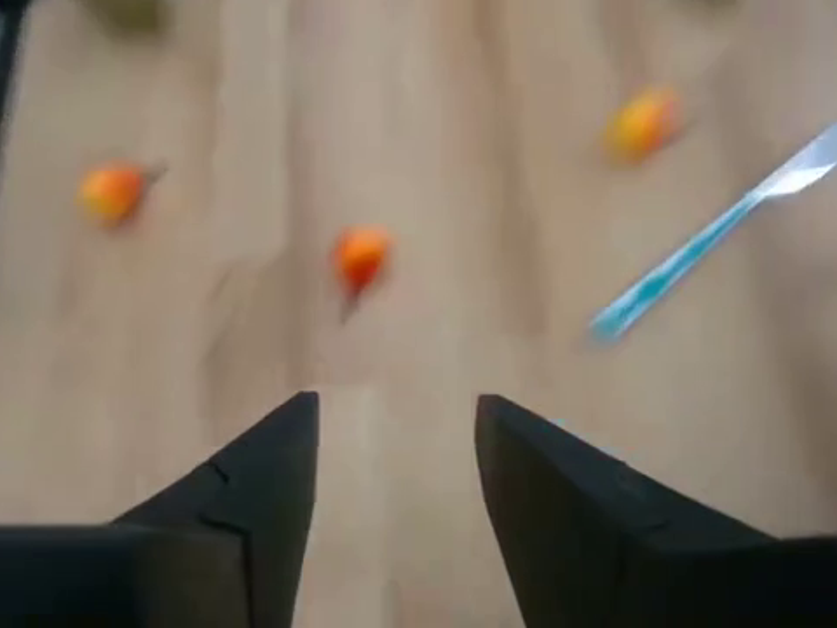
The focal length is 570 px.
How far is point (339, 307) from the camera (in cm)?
31.2
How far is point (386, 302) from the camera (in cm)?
31.0
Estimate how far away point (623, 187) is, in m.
0.319
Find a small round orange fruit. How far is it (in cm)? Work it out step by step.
Pixel: (112, 189)
Opposite edges: (98, 218), (125, 164)
Span in pixels = √((125 − 98)² + (218 − 164)²) = 60 px
Real span ≈ 3.6 cm
Depth = focal length × real span / span in pixels = 570 × 3.6 / 60 = 34.2 cm
